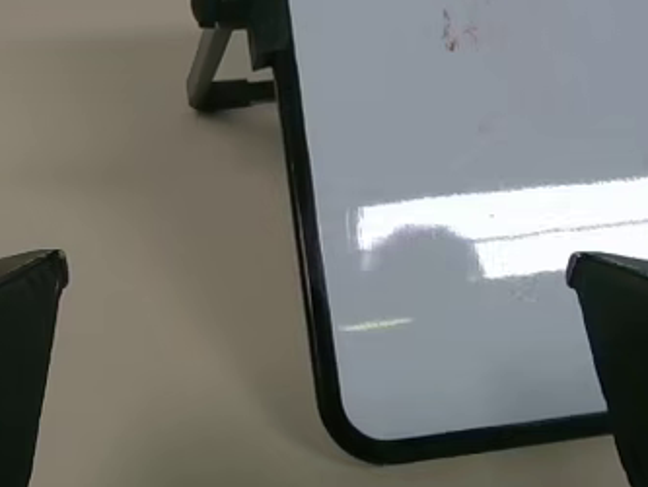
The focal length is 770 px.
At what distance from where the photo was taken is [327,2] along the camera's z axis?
0.20 meters

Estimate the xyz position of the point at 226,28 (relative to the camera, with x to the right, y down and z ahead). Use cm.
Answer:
(-2.6, -5.7, 20.0)

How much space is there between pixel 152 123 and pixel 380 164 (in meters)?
0.09

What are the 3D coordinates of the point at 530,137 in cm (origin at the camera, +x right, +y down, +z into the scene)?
(5.1, -2.7, 19.6)

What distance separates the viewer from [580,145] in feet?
0.65

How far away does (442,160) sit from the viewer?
0.625 ft

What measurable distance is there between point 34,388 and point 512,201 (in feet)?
0.44

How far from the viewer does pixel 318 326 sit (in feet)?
0.57

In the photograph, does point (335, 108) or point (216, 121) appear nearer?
point (335, 108)

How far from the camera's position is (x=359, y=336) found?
0.17m

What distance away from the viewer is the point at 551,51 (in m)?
0.20

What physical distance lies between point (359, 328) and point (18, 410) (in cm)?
10.3

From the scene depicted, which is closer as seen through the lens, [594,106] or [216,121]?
[594,106]

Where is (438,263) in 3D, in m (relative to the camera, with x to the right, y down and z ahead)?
(0.026, 0.005, 0.184)

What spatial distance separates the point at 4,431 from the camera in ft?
0.25

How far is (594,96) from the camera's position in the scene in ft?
0.66

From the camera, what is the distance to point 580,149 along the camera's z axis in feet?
0.65

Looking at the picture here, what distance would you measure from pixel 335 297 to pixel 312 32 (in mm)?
67

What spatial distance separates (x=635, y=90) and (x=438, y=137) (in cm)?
5.5

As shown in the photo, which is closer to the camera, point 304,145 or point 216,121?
point 304,145

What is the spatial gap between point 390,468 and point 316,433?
0.02 meters
